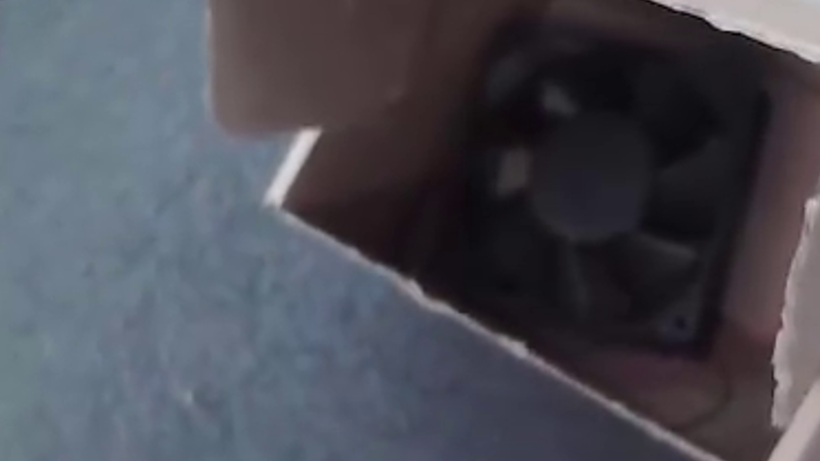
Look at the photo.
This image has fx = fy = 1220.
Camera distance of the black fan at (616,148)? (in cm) Somewhere near 38 cm.
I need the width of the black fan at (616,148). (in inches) That'd be about 4 in.
